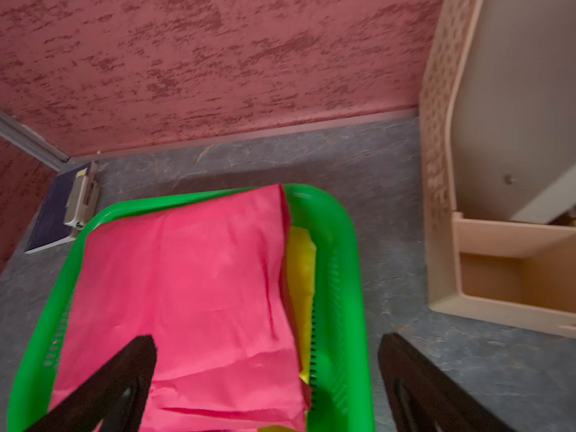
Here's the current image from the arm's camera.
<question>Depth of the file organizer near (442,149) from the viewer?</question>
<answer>27.0 centimeters.</answer>
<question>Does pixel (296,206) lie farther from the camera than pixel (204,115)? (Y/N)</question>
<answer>N.</answer>
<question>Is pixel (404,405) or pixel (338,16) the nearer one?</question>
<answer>Pixel (404,405).</answer>
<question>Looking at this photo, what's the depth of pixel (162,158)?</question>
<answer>50.8 centimeters.</answer>
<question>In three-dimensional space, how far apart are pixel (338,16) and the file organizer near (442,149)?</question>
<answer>21.0 centimeters.</answer>
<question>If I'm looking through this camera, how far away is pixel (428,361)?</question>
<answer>8.2 centimeters.</answer>
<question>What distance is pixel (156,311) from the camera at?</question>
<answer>23.1 centimeters.</answer>
